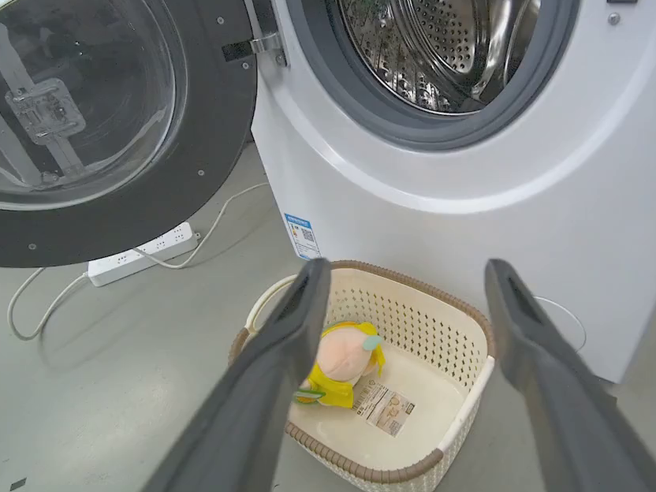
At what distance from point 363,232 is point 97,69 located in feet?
1.267

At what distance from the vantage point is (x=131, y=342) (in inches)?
31.61

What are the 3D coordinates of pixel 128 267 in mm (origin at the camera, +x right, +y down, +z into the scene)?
(-459, 50, 987)

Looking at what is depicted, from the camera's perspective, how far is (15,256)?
0.511 m

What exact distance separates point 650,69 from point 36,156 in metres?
0.598

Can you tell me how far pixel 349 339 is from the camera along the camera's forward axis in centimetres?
48.7

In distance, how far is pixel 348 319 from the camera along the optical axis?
640mm

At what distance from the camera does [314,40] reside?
19.50 inches

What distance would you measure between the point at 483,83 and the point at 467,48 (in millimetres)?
75

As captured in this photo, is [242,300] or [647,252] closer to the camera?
[647,252]

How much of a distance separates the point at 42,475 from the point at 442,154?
0.732 m

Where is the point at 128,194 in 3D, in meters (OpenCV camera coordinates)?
(-0.249, -0.066, 0.535)

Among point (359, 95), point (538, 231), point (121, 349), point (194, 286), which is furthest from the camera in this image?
point (194, 286)

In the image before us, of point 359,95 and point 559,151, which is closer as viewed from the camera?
point 559,151

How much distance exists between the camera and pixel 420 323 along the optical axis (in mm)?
548

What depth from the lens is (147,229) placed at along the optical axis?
0.569 meters

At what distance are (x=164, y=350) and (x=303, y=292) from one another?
2.446 ft

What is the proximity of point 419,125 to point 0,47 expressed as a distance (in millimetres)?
431

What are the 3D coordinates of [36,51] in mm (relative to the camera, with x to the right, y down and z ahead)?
(-287, -193, 425)

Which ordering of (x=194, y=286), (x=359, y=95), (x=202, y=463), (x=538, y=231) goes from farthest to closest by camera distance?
(x=194, y=286) → (x=359, y=95) → (x=538, y=231) → (x=202, y=463)

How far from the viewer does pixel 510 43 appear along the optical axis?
0.647m

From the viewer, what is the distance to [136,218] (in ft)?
1.823

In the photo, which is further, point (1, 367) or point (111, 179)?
point (1, 367)
